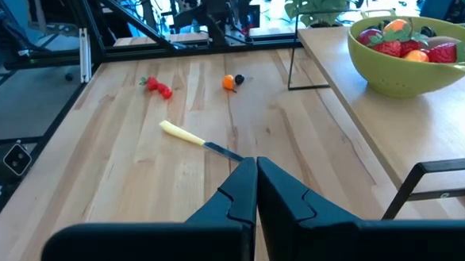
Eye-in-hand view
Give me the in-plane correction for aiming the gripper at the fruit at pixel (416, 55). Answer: Right: 18.7 cm, up: 3.1 cm
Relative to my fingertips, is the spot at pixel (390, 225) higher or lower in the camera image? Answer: Lower
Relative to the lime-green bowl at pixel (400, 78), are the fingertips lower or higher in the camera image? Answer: Lower
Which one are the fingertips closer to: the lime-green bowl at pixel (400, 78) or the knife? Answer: The lime-green bowl
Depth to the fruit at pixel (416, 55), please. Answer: Around 28.0 cm
